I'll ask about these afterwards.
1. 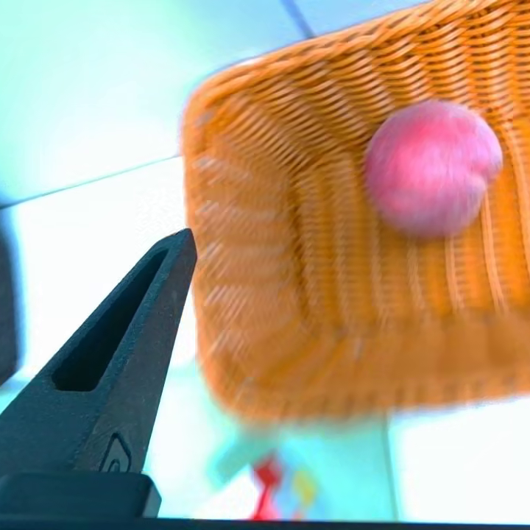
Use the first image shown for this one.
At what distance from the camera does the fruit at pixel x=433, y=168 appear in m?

0.241 m

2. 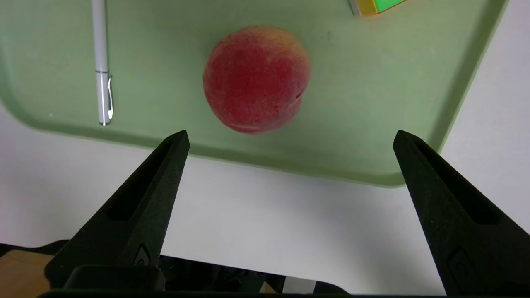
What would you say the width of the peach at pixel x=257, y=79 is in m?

0.062 m

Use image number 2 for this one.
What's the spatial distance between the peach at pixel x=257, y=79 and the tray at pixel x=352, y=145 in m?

0.121 m

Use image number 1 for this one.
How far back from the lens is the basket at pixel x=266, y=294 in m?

0.302 m

